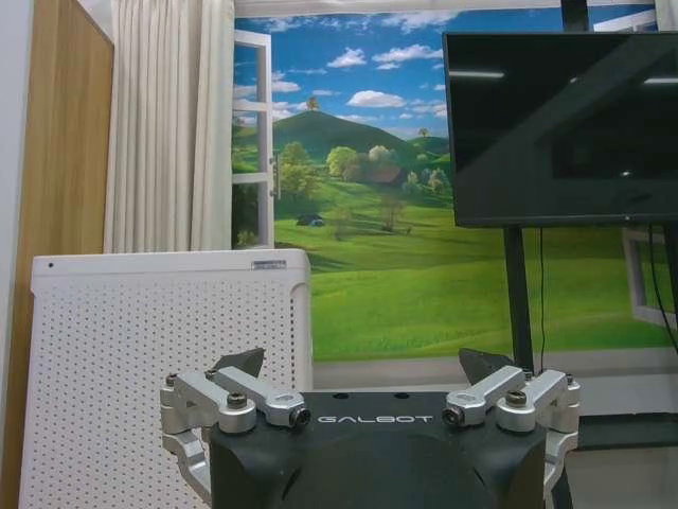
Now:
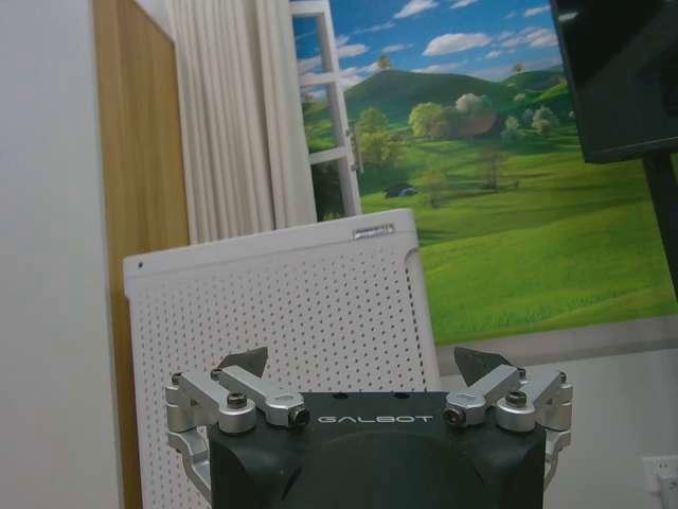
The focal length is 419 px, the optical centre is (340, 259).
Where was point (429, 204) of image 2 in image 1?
[334, 236]
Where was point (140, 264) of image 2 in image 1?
[50, 264]
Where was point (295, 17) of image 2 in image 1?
[237, 45]
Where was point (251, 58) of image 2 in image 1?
[189, 77]
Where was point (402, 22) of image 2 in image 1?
[333, 71]
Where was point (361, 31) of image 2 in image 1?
[296, 71]
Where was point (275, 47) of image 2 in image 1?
[214, 72]
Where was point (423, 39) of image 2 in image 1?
[349, 91]
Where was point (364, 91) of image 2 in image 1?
[291, 126]
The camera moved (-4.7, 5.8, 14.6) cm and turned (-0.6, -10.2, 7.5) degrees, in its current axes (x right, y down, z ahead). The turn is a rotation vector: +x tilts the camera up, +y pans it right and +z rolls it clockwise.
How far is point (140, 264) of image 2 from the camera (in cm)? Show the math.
Match in image 1: (50, 264)
Lens distortion: small
Corrected for the turn = (50, 264) rotated by (0.6, 10.2, -7.5) degrees = (152, 289)
Shift in y = 289 - 264 = 25 px
Pixels from centre = 289 - 259 = 30 px
Depth = (focal length * move down - pixels from centre * move ahead) / shift = (419 * 5.8 - 30 * 14.6) / 25 = (2430.2 - 438) / 25 = 1992.2 / 25 = 79.7 cm
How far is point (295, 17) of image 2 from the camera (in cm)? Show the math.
Match in image 1: (237, 45)
Lens distortion: small
Corrected for the turn = (237, 45) rotated by (0.6, 10.2, -7.5) degrees = (287, 57)
Shift in y = 57 - 17 = 40 px
Pixels from centre = 57 - 259 = -202 px
Depth = (focal length * move down - pixels from centre * move ahead) / shift = (419 * 5.8 - (-202) * 14.6) / 40 = (2430.2 - (-2949.2)) / 40 = 5379.4 / 40 = 134.5 cm
